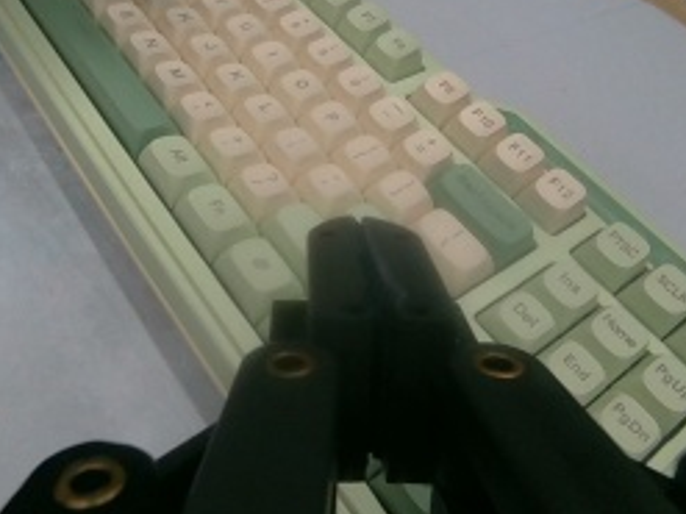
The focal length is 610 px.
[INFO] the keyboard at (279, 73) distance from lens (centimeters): 22.2
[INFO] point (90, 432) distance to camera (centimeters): 15.7
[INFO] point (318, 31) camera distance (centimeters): 23.4
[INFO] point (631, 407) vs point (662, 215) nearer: point (631, 407)
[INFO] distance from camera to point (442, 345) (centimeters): 8.0
